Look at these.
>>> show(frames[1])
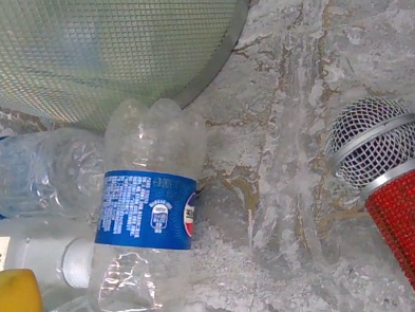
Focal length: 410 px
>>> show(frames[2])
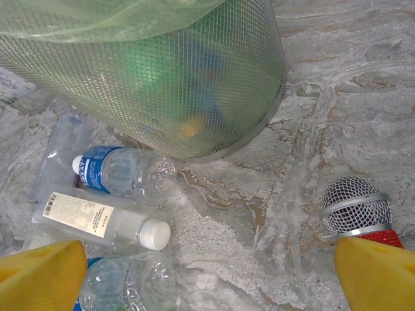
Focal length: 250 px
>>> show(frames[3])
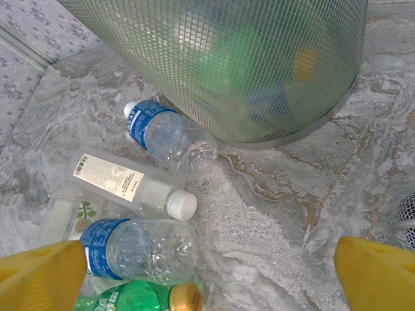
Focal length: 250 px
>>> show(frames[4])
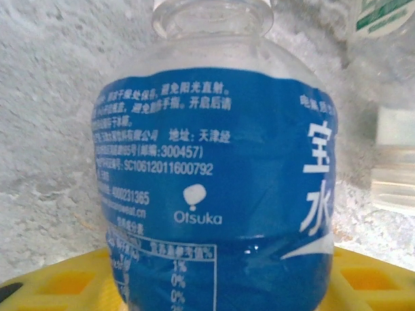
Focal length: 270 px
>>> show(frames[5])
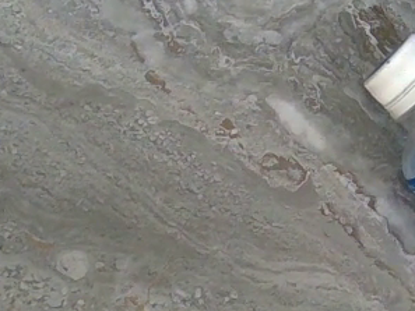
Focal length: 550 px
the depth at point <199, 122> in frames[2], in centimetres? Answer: About 23.7 cm from the camera.
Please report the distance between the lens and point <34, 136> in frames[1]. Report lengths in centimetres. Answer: It's 30.2 cm away.
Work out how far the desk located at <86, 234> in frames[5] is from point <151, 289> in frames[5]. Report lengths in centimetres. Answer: Straight line: 3.0 cm.
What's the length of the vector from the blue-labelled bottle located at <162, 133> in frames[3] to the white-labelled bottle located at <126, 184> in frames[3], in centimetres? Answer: 7.1 cm or so.
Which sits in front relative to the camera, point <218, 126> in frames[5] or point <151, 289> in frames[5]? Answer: It's point <151, 289> in frames[5].
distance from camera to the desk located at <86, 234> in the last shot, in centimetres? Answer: Somewhere near 19.3 cm.
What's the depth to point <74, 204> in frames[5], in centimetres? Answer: I'd estimate 19.6 cm.
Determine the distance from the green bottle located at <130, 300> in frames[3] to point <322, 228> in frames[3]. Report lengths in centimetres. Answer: Roughly 18.6 cm in a straight line.
